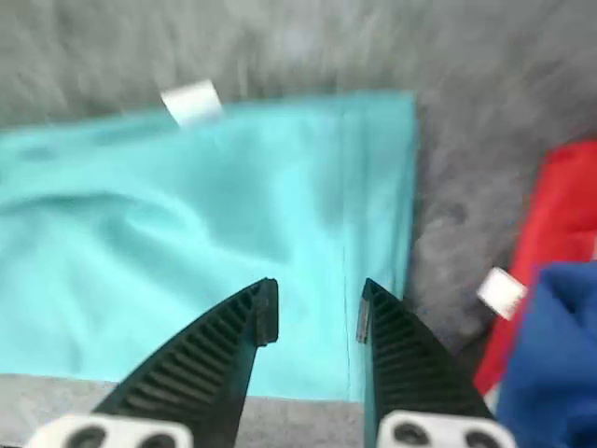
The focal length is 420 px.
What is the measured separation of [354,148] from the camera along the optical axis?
0.455 ft

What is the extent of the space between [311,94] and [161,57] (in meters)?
0.047

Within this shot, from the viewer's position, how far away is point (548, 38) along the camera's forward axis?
0.123 meters

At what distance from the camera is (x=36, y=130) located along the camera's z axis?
5.60 inches

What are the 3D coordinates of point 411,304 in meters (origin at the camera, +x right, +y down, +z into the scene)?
(0.045, 0.035, 0.182)

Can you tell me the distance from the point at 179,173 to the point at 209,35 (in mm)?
45

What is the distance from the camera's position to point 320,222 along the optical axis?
15.5 cm

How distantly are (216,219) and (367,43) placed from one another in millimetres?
79

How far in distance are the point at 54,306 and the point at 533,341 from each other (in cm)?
18.7

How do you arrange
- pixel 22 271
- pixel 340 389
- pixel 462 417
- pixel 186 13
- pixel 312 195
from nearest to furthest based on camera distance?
pixel 462 417, pixel 186 13, pixel 312 195, pixel 22 271, pixel 340 389

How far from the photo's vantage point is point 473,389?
0.282 ft

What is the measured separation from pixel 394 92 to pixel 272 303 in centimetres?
7.6

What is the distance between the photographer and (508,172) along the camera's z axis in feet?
0.479

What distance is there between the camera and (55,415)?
0.246 metres

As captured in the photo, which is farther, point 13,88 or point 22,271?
point 22,271

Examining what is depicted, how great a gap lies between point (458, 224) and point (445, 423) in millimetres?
97

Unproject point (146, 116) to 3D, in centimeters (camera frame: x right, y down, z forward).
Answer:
(-5.3, -3.6, 13.9)

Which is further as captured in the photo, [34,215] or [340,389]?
[340,389]

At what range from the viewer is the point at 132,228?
162 mm

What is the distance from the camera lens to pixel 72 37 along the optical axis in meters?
0.128

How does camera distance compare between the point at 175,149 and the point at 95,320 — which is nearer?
the point at 175,149

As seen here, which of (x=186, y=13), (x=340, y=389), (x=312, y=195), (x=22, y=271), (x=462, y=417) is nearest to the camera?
(x=462, y=417)

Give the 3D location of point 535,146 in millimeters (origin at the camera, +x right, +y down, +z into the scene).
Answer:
(76, -26, 141)
